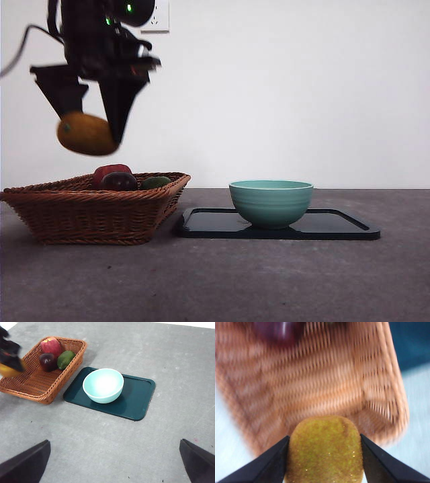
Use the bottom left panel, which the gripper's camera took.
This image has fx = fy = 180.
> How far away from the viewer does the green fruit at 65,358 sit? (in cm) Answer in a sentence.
The green fruit at 65,358 sits 60.2 centimeters from the camera.
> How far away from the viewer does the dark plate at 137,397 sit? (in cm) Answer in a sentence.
The dark plate at 137,397 sits 53.2 centimeters from the camera.
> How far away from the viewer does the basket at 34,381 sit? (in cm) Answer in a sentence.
The basket at 34,381 sits 62.5 centimeters from the camera.
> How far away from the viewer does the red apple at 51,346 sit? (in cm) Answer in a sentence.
The red apple at 51,346 sits 63.6 centimeters from the camera.
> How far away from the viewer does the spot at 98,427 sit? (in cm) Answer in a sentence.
The spot at 98,427 sits 48.9 centimeters from the camera.
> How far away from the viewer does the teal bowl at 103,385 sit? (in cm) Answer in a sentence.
The teal bowl at 103,385 sits 55.7 centimeters from the camera.
